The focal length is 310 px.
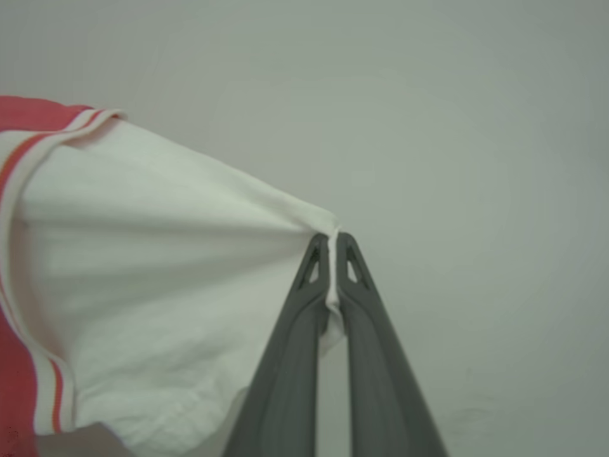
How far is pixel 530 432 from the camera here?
40.2 centimetres

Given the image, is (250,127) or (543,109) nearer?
(250,127)

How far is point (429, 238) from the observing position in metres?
0.294

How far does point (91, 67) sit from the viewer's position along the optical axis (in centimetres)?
23.1

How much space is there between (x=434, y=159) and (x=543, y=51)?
18.1 centimetres

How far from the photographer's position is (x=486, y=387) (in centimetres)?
36.4

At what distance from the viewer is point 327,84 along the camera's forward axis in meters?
0.243

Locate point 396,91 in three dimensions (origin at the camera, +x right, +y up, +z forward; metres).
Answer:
(0.078, 0.117, 0.255)

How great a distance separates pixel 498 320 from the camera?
332 millimetres

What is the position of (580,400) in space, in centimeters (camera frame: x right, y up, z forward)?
(38.9, -24.4, 39.1)

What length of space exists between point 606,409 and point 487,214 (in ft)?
1.315

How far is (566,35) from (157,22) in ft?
1.270

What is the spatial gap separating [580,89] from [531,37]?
0.078 m

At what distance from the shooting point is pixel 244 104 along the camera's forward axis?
0.805 ft

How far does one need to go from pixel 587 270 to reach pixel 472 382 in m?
0.188

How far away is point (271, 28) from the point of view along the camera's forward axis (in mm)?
233

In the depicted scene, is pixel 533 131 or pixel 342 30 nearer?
pixel 342 30

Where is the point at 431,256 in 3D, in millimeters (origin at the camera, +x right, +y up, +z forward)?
(128, -28, 300)

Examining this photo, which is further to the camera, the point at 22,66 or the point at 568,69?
the point at 568,69

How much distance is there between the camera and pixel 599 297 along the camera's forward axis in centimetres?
33.5

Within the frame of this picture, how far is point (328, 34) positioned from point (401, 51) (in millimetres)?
77
